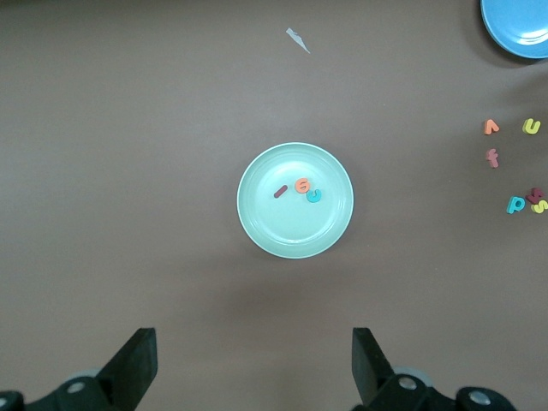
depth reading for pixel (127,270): 59.5 cm
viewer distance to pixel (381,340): 61.7 cm
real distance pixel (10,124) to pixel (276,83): 46.1 cm
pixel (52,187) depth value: 57.6 cm
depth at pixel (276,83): 56.4 cm
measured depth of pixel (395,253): 60.1 cm
